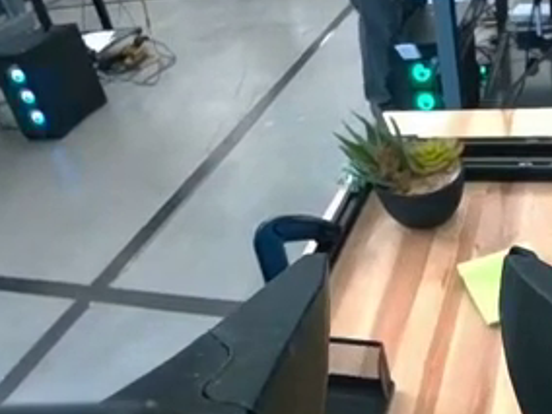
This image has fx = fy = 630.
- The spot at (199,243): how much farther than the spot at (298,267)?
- 2.22 m.
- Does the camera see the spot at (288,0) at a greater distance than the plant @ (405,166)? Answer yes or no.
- Yes.
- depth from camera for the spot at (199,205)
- 2.55 m.
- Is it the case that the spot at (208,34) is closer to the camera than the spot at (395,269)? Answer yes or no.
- No.
